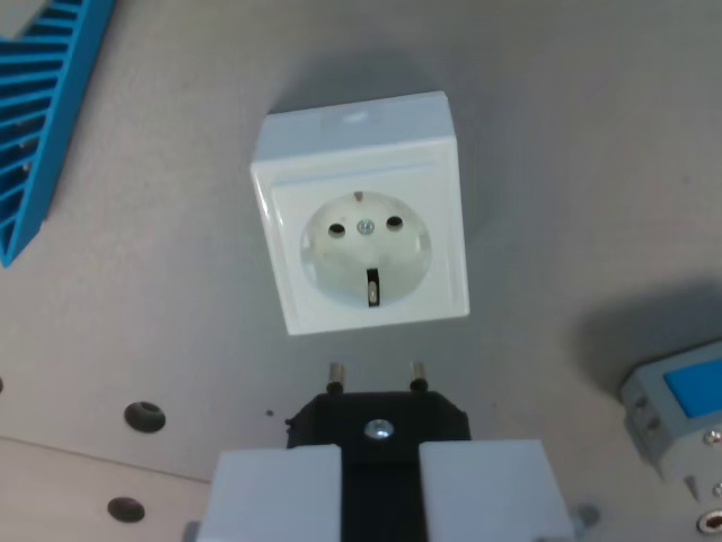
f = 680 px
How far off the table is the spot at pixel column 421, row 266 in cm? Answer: 4.6 centimetres
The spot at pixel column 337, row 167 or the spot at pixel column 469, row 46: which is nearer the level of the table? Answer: the spot at pixel column 469, row 46
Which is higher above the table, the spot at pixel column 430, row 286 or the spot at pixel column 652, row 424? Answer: the spot at pixel column 430, row 286
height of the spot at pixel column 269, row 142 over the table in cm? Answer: 3.3 centimetres
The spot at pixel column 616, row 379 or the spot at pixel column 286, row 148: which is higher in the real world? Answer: the spot at pixel column 286, row 148
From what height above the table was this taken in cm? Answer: 23.7 centimetres
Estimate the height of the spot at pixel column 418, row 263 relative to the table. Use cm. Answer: 4.5 centimetres
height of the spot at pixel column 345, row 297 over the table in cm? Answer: 4.7 centimetres
